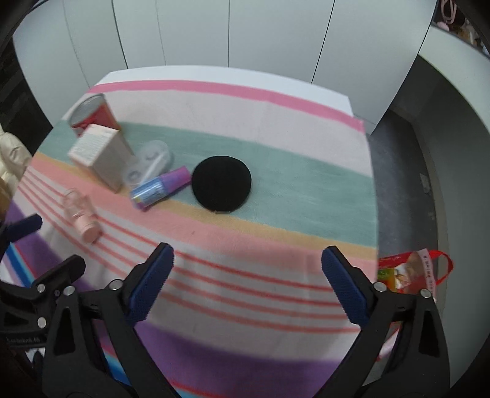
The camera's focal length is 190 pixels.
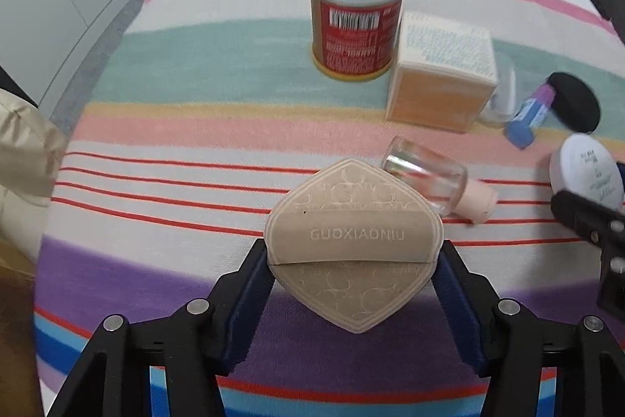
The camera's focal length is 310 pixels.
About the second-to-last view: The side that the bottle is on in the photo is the left.
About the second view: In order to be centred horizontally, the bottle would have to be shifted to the left.
